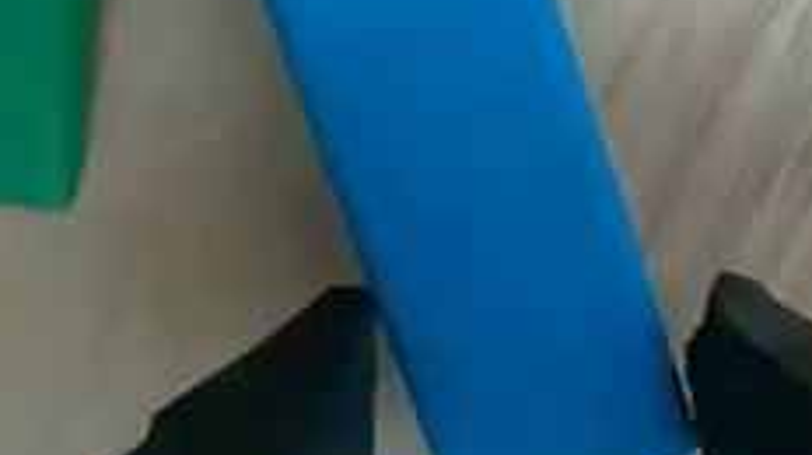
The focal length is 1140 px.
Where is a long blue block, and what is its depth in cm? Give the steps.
Position in the image: (435, 82)
Opposite edges: (320, 140), (576, 55)
Size in pixels = sqrt((576 - 320)**2 + (140 - 55)**2) = 270 px
Real size ~ 2.3 cm
Distance = focal length * real size / size in pixels = 1140 * 2.3 / 270 = 9.7 cm
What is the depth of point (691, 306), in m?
0.117
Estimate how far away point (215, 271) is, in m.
0.113
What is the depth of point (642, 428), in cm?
10.3
